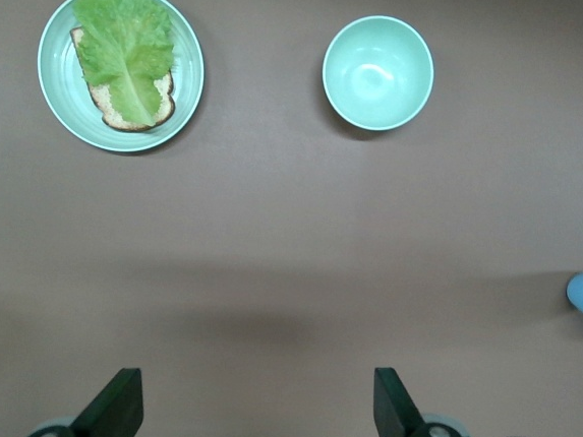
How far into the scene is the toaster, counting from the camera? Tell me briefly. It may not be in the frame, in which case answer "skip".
skip
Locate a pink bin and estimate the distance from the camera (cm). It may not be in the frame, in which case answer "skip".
skip
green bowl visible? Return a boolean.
true
